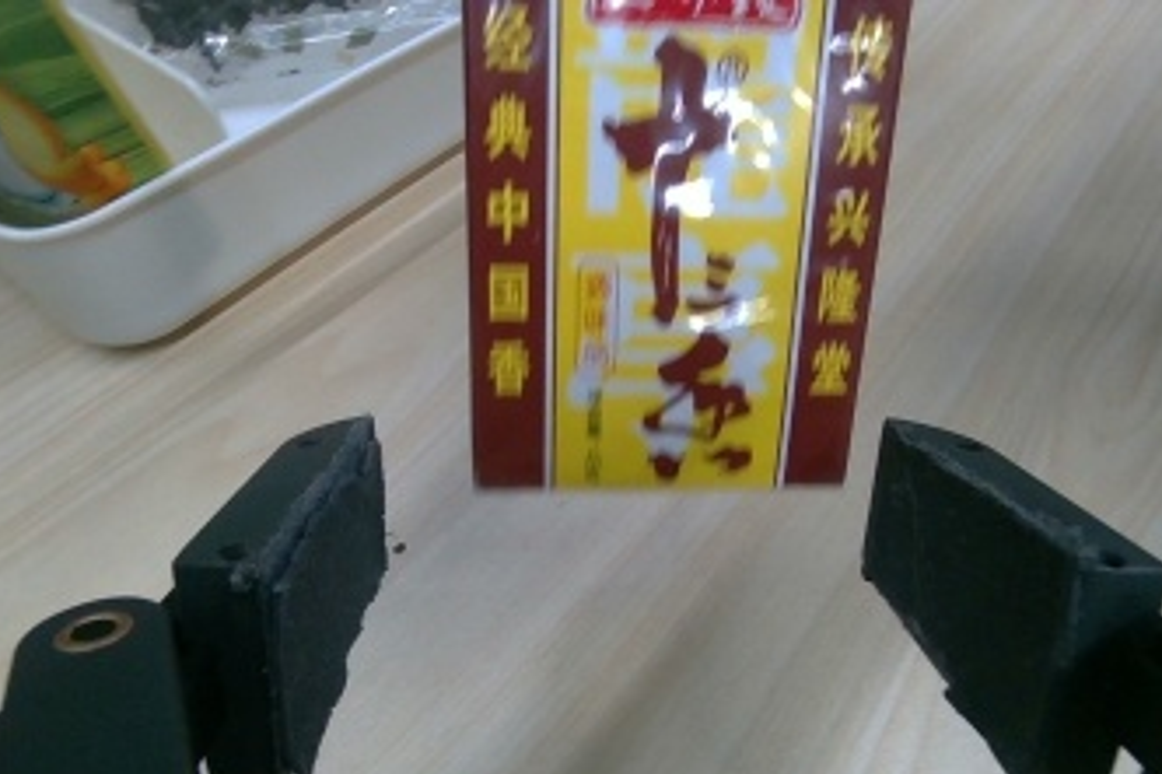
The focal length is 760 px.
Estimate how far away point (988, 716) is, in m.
0.080
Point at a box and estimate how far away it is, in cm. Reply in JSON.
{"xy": [680, 120], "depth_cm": 10.5}
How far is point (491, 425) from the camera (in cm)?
11.4
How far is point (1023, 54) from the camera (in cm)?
31.6
